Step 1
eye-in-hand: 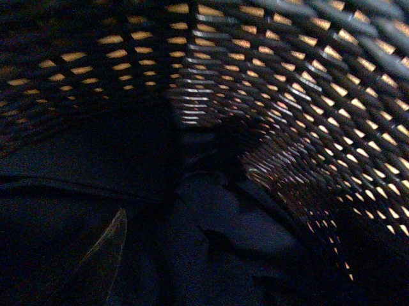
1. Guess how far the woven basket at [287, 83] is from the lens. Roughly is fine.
The camera is 13 cm from the woven basket at [287, 83].
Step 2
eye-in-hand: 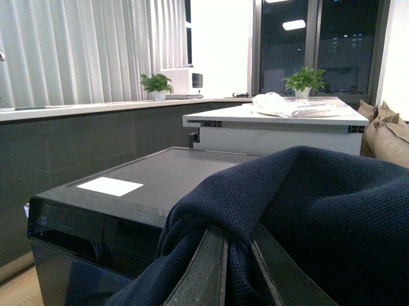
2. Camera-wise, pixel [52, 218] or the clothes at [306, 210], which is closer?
It's the clothes at [306, 210].
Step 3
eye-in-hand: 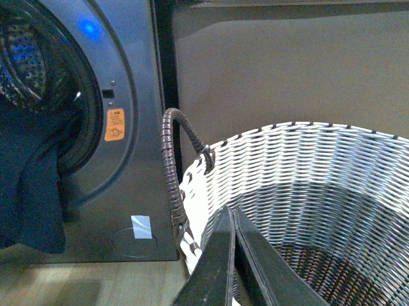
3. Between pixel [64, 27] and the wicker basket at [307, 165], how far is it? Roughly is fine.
They're about 49 cm apart.
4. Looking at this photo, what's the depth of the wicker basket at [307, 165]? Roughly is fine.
Roughly 49 cm.
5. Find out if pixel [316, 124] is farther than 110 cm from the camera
no
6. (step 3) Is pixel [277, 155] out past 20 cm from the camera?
yes
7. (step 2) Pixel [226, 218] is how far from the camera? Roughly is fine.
8 cm or so.
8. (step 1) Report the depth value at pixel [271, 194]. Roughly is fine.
Depth: 21 cm.
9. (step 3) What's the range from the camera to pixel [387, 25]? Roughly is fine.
About 38 cm from the camera.
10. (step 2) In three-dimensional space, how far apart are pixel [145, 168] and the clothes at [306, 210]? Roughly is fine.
Around 60 cm.
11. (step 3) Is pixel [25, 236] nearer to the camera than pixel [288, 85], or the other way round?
Going with pixel [288, 85].
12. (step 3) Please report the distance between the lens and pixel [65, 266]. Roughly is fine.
Depth: 69 cm.
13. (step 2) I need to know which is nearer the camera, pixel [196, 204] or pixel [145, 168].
It's pixel [196, 204].
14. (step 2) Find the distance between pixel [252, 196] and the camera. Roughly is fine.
8 cm, roughly.
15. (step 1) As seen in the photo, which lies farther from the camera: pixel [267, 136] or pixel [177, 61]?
Pixel [267, 136] is farther.
